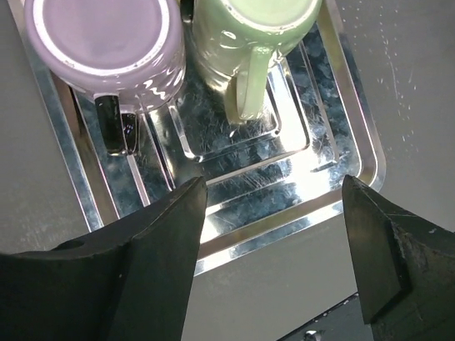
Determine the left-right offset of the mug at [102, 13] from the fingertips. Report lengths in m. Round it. From here, 0.10 m left.
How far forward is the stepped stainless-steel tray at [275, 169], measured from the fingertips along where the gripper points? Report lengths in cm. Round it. Estimated 9 cm.
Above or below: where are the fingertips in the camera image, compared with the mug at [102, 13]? The fingertips appear below the mug at [102, 13] in the camera image.
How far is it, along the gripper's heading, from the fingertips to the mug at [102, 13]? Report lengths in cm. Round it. Around 9 cm forward.
